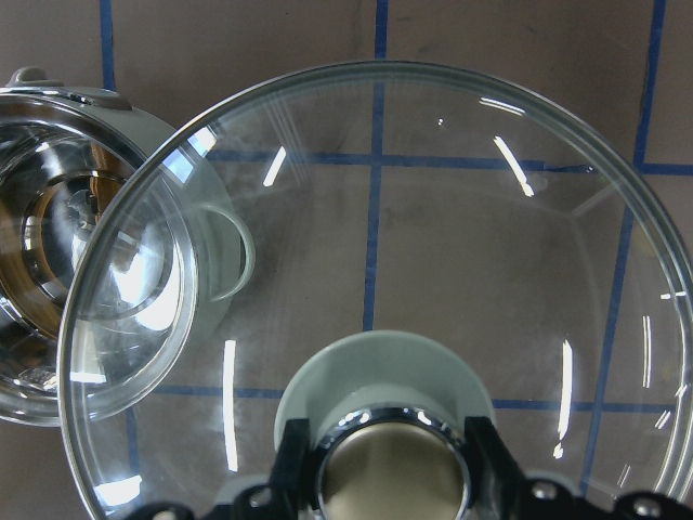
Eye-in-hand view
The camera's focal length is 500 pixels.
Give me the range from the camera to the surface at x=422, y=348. 155mm.
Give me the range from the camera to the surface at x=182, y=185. 189mm.
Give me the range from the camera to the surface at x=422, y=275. 485mm.
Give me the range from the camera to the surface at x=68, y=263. 450mm.
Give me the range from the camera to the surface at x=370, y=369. 150mm.
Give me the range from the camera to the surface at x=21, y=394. 398mm.
